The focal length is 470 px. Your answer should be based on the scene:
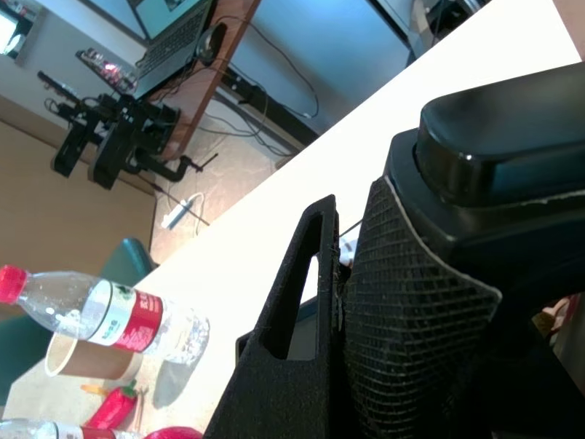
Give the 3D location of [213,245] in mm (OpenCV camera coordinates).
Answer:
(-103, 35, 634)

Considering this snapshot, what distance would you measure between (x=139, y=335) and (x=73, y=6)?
142.5 cm

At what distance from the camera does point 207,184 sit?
107.05 inches

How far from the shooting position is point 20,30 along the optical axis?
3393 mm

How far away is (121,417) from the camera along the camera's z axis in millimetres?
579

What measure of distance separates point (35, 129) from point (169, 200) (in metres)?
0.798

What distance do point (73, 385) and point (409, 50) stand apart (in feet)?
4.649

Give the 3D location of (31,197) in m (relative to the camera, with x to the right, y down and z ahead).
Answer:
(-1.289, -0.105, 2.472)

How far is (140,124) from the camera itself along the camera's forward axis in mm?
1066

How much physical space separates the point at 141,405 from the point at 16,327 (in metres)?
1.029

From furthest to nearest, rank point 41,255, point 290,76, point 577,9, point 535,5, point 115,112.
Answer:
point 41,255
point 290,76
point 115,112
point 535,5
point 577,9

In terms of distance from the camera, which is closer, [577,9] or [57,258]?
[577,9]

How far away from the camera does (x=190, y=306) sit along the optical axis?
609mm

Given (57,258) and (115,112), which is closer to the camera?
(115,112)

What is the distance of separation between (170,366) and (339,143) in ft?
1.107

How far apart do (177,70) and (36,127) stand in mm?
1956

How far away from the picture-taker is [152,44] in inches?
56.24

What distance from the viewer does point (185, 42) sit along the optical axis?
1.238m

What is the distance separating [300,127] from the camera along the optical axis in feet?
5.119

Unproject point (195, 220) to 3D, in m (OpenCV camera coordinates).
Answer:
(-0.518, 0.011, 2.608)

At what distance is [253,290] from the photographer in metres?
0.524

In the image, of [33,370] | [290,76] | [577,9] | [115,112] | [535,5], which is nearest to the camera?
[577,9]
